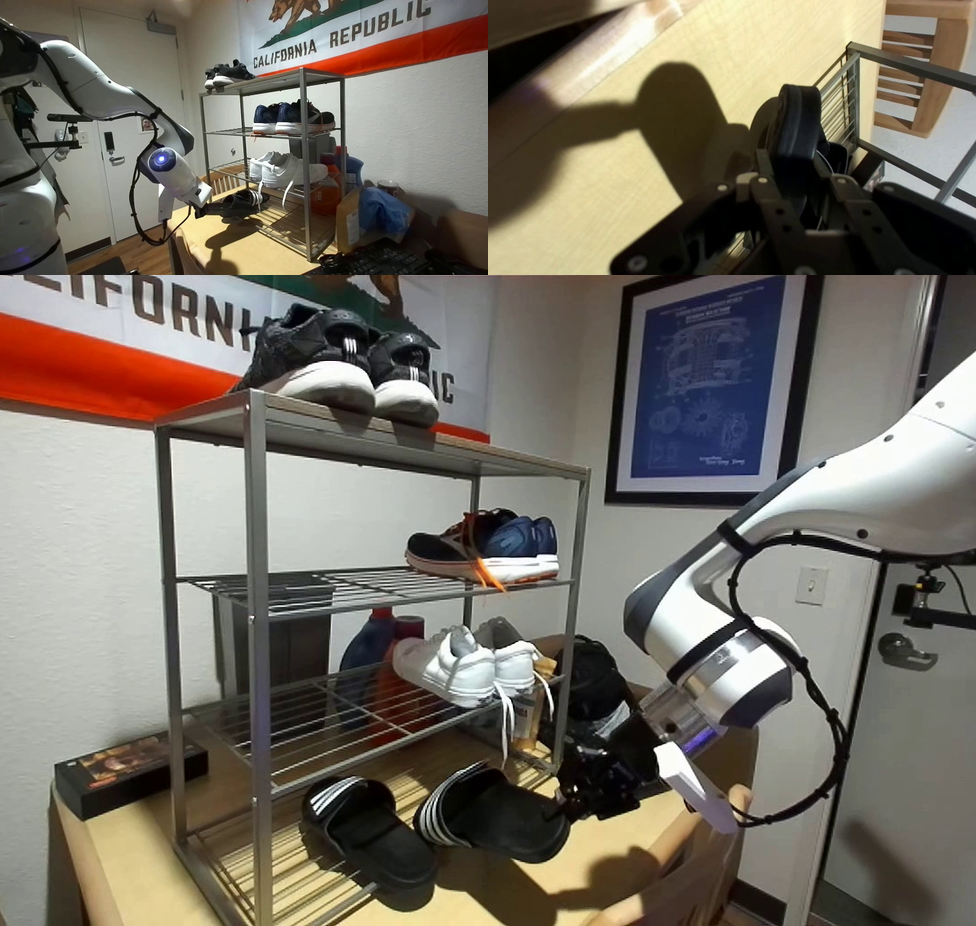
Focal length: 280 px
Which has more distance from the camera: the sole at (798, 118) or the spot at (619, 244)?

The spot at (619, 244).

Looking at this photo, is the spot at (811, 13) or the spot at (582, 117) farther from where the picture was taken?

The spot at (811, 13).

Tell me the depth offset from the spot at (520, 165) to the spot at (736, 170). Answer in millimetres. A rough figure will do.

201 mm.

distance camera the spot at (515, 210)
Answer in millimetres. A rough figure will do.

235 mm.

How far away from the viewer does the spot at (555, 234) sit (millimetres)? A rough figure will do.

269 mm.

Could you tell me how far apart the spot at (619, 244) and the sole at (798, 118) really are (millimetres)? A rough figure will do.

281 mm.

